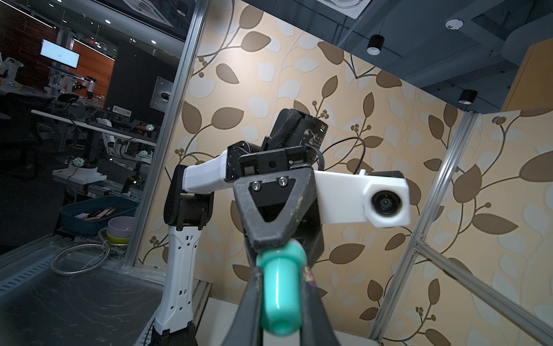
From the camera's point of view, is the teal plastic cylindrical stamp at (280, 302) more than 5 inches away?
No
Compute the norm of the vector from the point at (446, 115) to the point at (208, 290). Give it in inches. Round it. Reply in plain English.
I get 44 inches.
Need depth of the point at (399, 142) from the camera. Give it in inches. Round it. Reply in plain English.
The camera is 30 inches from the point at (399, 142).
